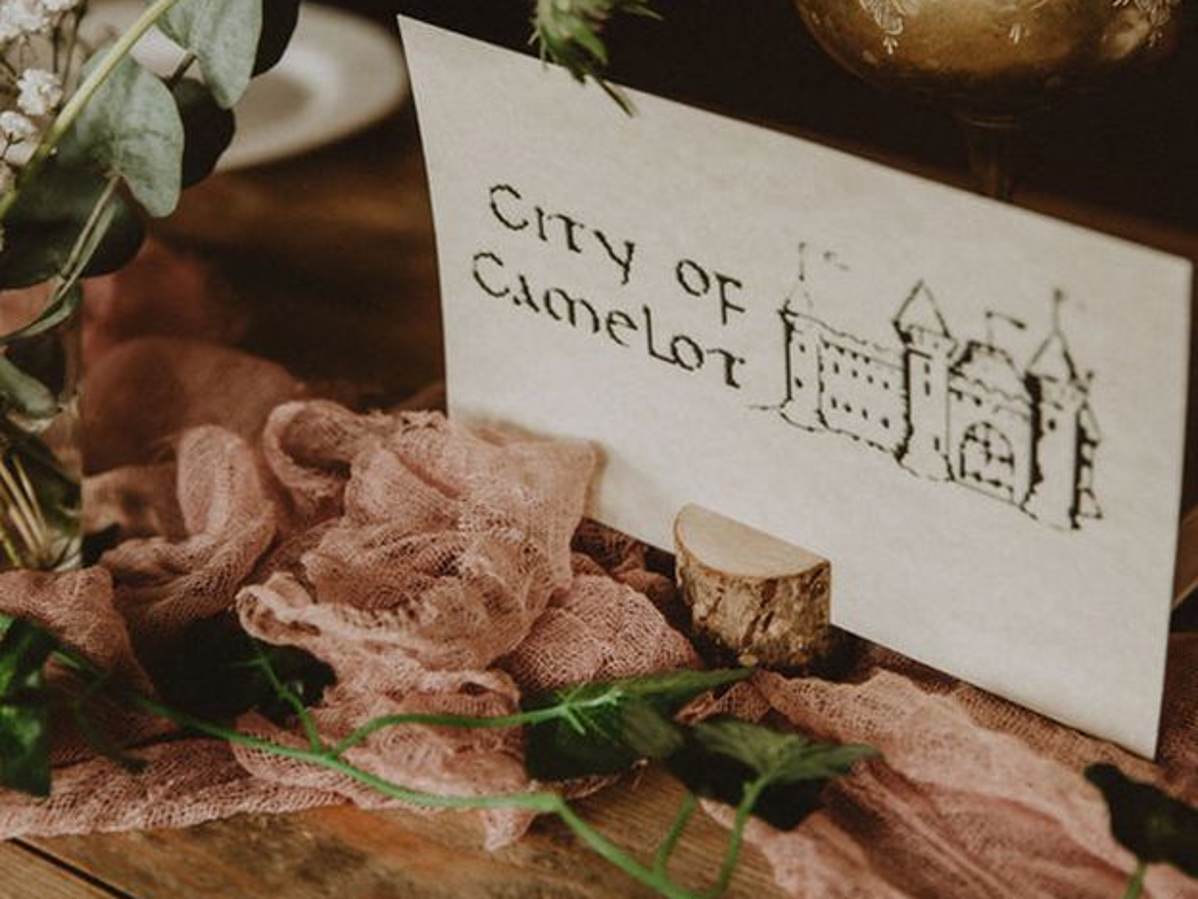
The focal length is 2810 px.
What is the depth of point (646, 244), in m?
0.687
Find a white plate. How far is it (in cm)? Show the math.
Location: (298, 87)
Endpoints: (91, 25), (402, 95)
Apparent size = √((402 − 91)² + (95 − 25)²) = 319 px
Real size ≈ 11.9 cm
Distance from the camera = focal length × real size / apparent size = 2810 × 11.9 / 319 = 104.8 cm
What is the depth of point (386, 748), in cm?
66.8
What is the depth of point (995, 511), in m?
0.647
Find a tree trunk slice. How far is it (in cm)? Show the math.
Location: (751, 594)
Endpoints: (676, 523), (826, 661)
Apparent size = √((826 − 676)² + (661 − 523)²) = 204 px
Real size ≈ 5.0 cm
Distance from the camera = focal length × real size / apparent size = 2810 × 5.0 / 204 = 68.9 cm
